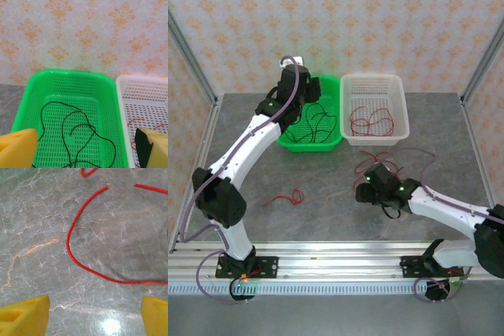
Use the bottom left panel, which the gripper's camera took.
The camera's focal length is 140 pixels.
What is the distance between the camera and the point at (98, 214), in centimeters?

Around 15.5 cm

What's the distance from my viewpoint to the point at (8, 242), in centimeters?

Around 20.8 cm

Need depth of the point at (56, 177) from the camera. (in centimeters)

Around 17.5 cm

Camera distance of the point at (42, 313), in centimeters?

Around 8.5 cm

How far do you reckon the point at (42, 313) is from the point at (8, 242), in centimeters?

Around 15.8 cm

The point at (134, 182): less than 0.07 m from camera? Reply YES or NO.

NO

